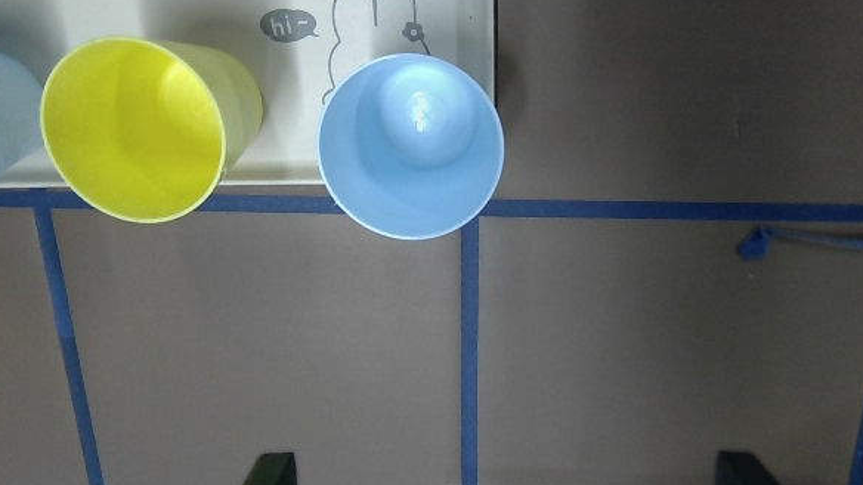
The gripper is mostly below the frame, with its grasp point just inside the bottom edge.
the light-blue cup at <9, 87> gripper-relative location: 9.0 inches left, 4.0 inches up and 7.0 inches forward
